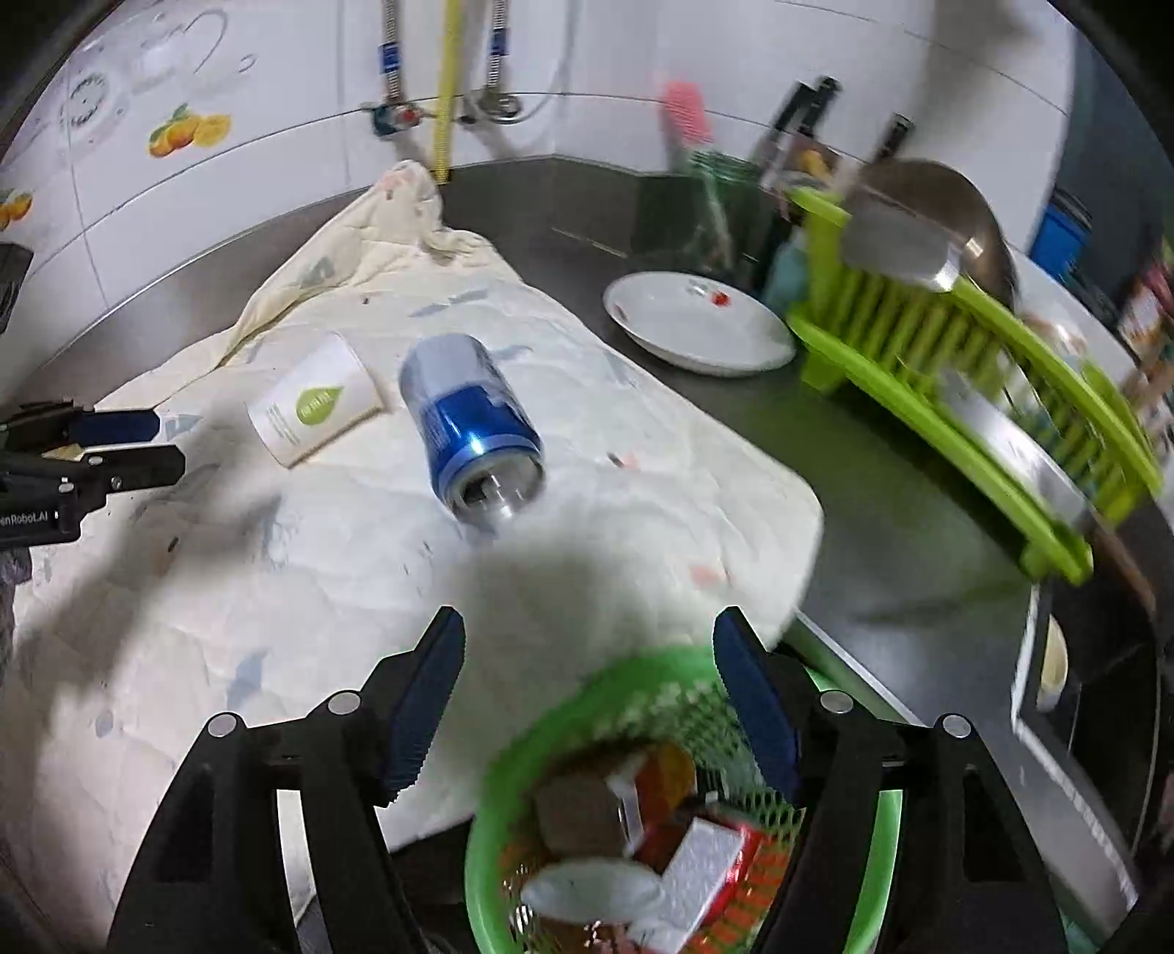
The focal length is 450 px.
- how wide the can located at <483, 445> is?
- approximately 5.5 centimetres
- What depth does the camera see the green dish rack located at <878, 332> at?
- approximately 30.1 centimetres
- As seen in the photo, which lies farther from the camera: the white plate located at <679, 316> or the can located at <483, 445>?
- the white plate
